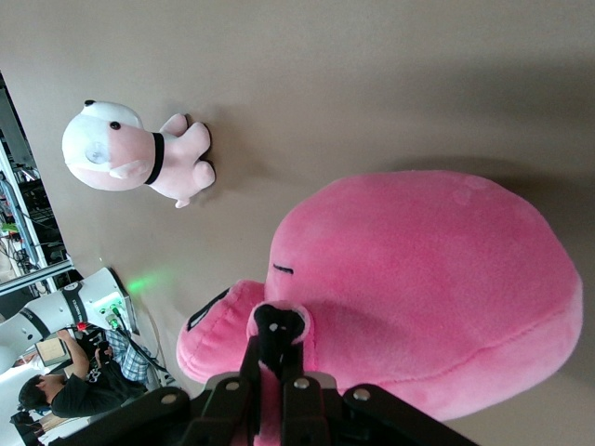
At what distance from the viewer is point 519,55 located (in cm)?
23.1

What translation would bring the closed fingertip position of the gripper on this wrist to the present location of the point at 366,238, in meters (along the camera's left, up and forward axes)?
(-0.045, 0.053, 0.018)

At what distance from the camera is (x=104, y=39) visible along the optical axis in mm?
650

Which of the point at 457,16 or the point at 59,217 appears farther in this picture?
the point at 59,217

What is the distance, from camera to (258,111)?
422 mm

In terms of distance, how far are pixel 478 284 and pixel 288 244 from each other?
0.094 metres

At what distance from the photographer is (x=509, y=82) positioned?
0.240 meters

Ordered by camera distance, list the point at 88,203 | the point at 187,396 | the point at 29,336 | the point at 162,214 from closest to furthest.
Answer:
the point at 187,396 → the point at 162,214 → the point at 29,336 → the point at 88,203

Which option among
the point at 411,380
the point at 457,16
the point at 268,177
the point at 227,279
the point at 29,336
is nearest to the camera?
the point at 411,380

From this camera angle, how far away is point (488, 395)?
0.535ft

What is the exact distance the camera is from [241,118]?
1.476 ft

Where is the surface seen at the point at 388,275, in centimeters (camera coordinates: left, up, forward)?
(-4.2, -2.4, 17.1)

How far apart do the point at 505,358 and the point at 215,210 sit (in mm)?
478

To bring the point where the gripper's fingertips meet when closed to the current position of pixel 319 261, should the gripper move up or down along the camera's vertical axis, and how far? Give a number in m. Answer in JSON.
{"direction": "up", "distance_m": 0.041}

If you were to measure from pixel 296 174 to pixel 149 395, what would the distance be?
1.067 ft

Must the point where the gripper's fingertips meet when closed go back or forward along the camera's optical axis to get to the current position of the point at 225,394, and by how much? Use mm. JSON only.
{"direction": "back", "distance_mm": 52}

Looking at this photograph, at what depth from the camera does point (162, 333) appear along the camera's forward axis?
3.327 ft

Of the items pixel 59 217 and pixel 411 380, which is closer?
pixel 411 380

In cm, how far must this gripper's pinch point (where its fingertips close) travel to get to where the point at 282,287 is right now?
3.2

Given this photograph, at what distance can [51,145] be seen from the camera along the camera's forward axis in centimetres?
120.9

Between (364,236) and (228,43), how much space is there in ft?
1.129

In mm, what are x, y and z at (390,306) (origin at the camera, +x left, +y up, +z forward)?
(-42, -38, 166)

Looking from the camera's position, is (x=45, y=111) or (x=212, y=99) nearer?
(x=212, y=99)

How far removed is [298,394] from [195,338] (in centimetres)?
6.6

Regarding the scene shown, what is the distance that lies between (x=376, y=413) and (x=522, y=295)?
10.5 centimetres

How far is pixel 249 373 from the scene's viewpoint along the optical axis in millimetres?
127

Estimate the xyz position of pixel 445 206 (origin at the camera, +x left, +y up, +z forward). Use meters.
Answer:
(-0.080, 0.010, 0.198)
